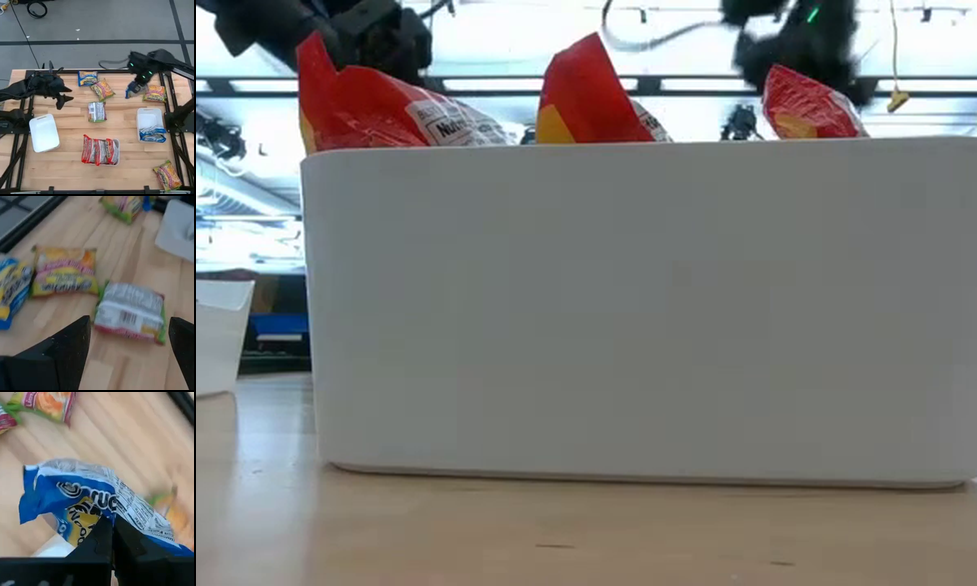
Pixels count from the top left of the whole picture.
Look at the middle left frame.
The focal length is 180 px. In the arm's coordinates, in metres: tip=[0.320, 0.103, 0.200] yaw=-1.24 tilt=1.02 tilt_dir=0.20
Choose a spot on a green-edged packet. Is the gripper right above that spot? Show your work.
Green-edged packet: at (130, 311)
Where the gripper would land: (97, 386)
Offset right in the image ~ 0.045 m
Offset up in the image ~ 0.112 m
Image right, in the arm's axes = (cos(yaw), sin(yaw)) = (cos(-1.24), sin(-1.24)) = (0.325, -0.946)
Image up, in the arm's axes = (-sin(yaw), cos(yaw)) = (0.946, 0.325)
Move = offset right * image right + offset up * image up = 0.045 * (0.325, -0.946) + 0.112 * (0.946, 0.325) = (0.121, -0.006) m
Goal = tip + move = (0.320, 0.103) + (0.121, -0.006) = (0.441, 0.097) m
Length of the move = sqrt(0.121**2 + (-0.006)**2) = 0.121 m
Lined up (within 0.02 m)? 0.121 >= 0.02, so no
